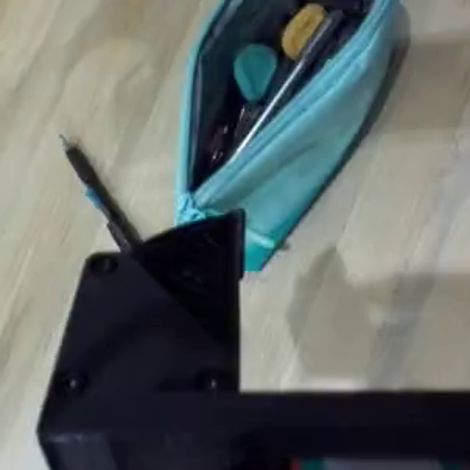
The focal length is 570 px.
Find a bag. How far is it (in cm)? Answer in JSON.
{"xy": [268, 182], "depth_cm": 35.2}
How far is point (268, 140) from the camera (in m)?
0.326
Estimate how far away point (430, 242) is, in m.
0.376
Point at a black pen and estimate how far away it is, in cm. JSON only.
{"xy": [122, 231], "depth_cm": 44.4}
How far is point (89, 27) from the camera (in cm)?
50.6
